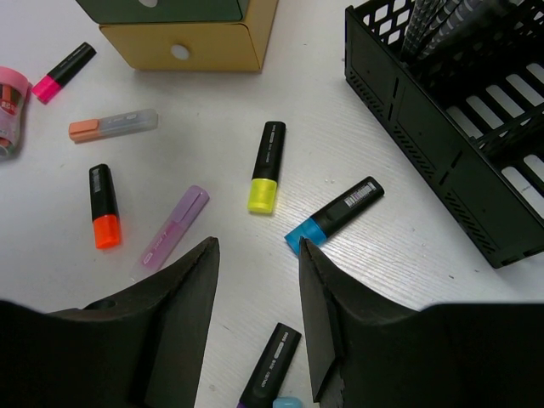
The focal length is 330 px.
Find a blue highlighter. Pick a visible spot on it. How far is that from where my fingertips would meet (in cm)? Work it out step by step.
Where the fingertips would meet: at (258, 246), depth ~ 14.9 cm
Blue highlighter: at (333, 215), depth ~ 31.7 cm
Ahead = object depth - fingertip depth = 31.7 - 14.9 = 16.8 cm
Right of the fingertips ~ 6.5 cm
Down from the fingertips ~ -1.0 cm
Total distance = sqrt(ahead**2 + right**2 + down**2) = sqrt(16.8**2 + 6.5**2 + (-1.0)**2) = 18.0 cm
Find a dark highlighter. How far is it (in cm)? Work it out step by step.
Pixel: (270, 361)
Edges: (256, 364), (284, 377)
Size in pixels = sqrt((284 - 256)**2 + (377 - 364)**2) = 31 px
Actual size ~ 2.6 cm
Depth = focal length * actual size / size in pixels = 330 * 2.6 / 31 = 27.7 cm
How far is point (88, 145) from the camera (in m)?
0.427
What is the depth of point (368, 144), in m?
0.351
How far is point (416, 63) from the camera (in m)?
0.273
